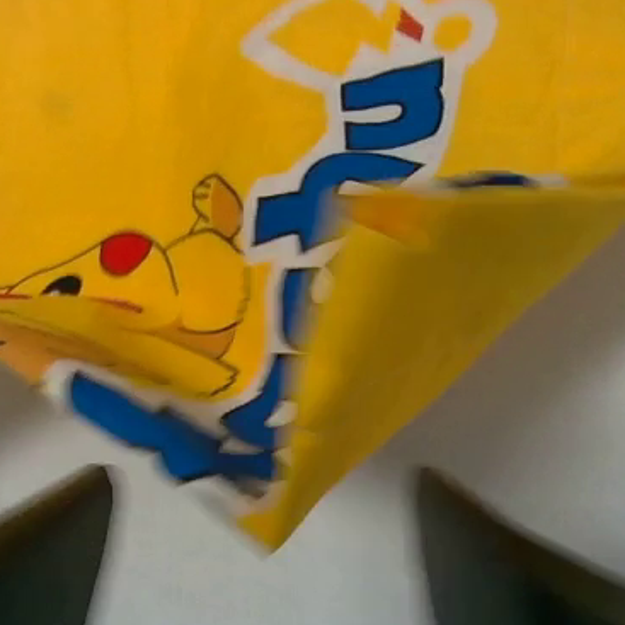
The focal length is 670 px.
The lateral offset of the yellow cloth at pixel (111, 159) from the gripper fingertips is 0.101 m left.
